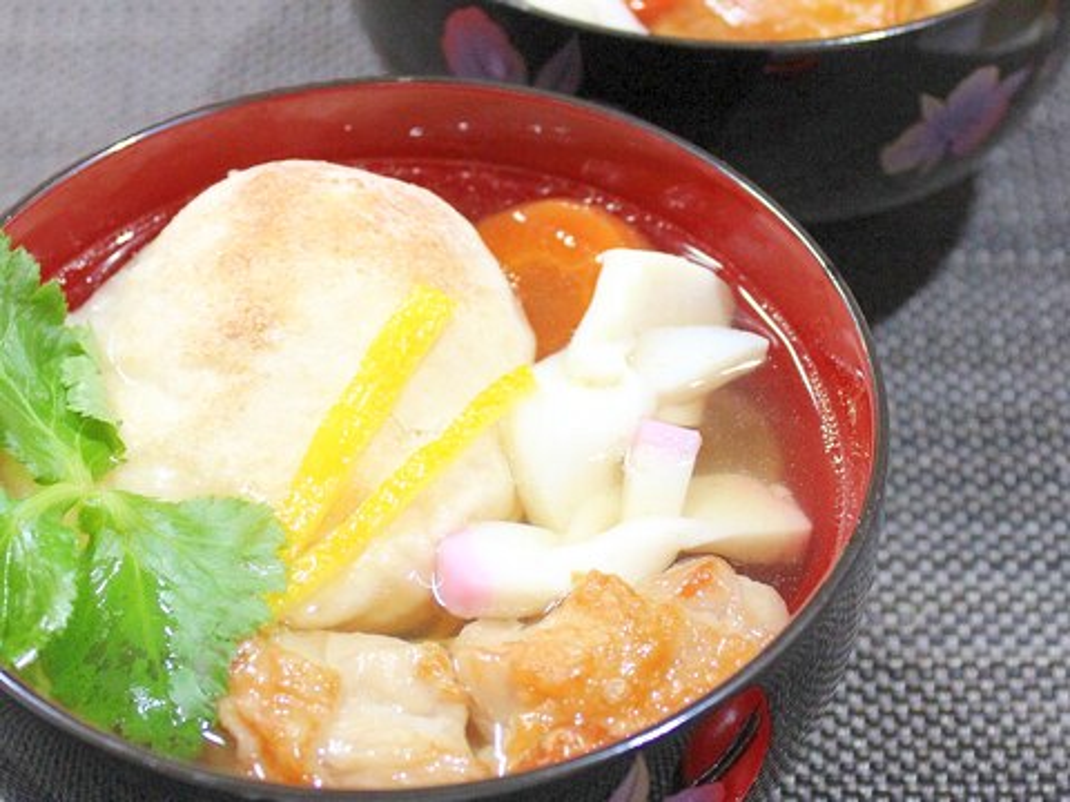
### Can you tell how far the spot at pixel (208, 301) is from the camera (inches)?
13.0 inches

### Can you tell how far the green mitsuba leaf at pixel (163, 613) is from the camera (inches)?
11.7 inches

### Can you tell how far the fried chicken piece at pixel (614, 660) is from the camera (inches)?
11.5 inches

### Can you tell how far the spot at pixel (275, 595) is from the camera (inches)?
12.0 inches

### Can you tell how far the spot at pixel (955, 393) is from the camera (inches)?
16.5 inches

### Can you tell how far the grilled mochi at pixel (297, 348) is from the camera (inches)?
12.8 inches

